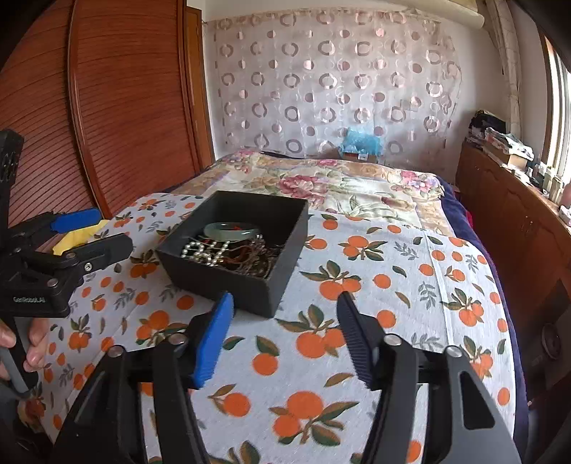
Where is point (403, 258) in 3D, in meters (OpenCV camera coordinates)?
(0.147, 0.032, 0.247)

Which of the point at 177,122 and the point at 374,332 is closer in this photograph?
the point at 374,332

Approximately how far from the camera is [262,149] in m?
2.107

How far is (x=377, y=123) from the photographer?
166.8 cm

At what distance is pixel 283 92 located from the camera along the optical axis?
1.718 m

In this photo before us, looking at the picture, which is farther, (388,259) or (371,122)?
(371,122)

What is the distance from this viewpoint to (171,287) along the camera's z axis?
0.745 ft

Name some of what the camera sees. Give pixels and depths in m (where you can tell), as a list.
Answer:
- wooden sliding door (116,106): 0.637 m
- bangle (232,230)

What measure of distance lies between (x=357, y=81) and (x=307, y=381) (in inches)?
79.85

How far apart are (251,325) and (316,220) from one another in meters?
0.179

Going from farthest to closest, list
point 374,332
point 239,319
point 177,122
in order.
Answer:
point 177,122 > point 239,319 > point 374,332

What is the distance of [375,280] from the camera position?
0.224 m

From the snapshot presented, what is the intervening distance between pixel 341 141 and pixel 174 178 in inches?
57.07

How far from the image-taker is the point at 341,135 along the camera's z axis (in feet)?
6.014

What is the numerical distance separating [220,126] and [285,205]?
219.7 cm

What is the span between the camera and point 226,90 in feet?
5.938

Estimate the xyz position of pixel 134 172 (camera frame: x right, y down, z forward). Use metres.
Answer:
(-0.716, -0.293, 0.851)

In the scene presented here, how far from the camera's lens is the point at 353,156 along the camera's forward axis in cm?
167.9
